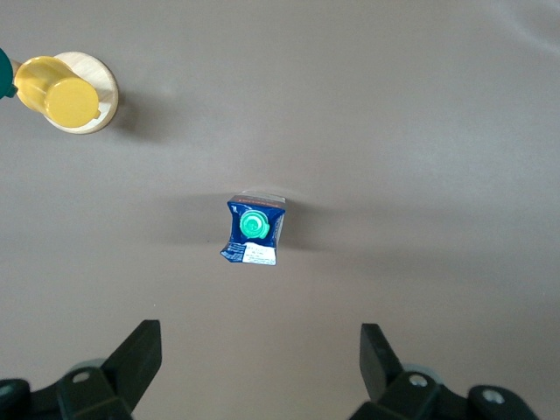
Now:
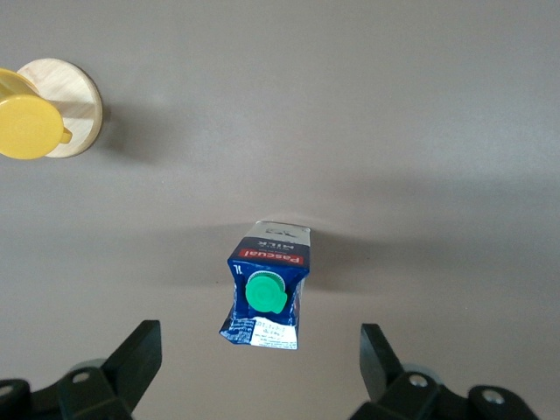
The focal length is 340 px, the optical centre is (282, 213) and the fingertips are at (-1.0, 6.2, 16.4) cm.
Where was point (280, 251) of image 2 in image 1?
[264, 201]
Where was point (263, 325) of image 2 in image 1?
[252, 248]
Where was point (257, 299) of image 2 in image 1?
[248, 229]
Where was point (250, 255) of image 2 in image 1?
[243, 201]
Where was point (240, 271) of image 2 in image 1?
[235, 210]
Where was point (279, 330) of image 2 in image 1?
[263, 251]
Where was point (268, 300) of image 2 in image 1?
[256, 229]
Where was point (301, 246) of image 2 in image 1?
[279, 201]
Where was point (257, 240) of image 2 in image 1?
[246, 196]
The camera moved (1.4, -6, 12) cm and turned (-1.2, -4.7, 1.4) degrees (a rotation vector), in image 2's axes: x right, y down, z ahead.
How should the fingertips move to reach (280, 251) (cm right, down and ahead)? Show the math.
In image 1: (264, 201)
Lens distortion: small
With the camera's turn undone = (264, 201) rotated by (1.2, 4.7, -1.4) degrees = (292, 194)
Parallax in y = 194 - 251 = -57 px
Pixels from centre = 194 - 213 = -19 px
Depth = (focal length * move down - pixels from centre * move ahead) / parallax = (340 * (-6) - (-19) * 12) / (-57) = (-2040 - (-228)) / (-57) = -1812 / (-57) = 31.8 cm
Right of the camera = (x - centre x) * depth / focal length = (280 - 282) * 31.8 / 340 = -0.2 cm
Down from the camera = (y - centre y) * depth / focal length = (251 - 213) * 31.8 / 340 = 3.6 cm
Offset = (right, down, depth) - fingertips = (-0.2, 3.6, 31.8) - (-1.0, 6.2, 16.4) = (0.8, -2.6, 15.4) cm
Between the fingers? no
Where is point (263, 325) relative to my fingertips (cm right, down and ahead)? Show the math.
In image 1: (252, 248)
Lens distortion: small
With the camera's turn undone = (252, 248) rotated by (1.2, 4.7, -1.4) degrees = (281, 241)
Parallax in y = 241 - 325 = -84 px
Pixels from centre = 241 - 213 = 28 px
Depth = (focal length * move down - pixels from centre * move ahead) / parallax = (340 * (-6) - 28 * 12) / (-84) = (-2040 - 336) / (-84) = -2376 / (-84) = 28.3 cm
Right of the camera = (x - centre x) * depth / focal length = (263 - 282) * 28.3 / 340 = -1.6 cm
Down from the camera = (y - centre y) * depth / focal length = (325 - 213) * 28.3 / 340 = 9.3 cm
Offset = (right, down, depth) - fingertips = (-1.6, 9.3, 28.3) - (-1.0, 6.2, 16.4) = (-0.6, 3.1, 11.9) cm
Between the fingers? no
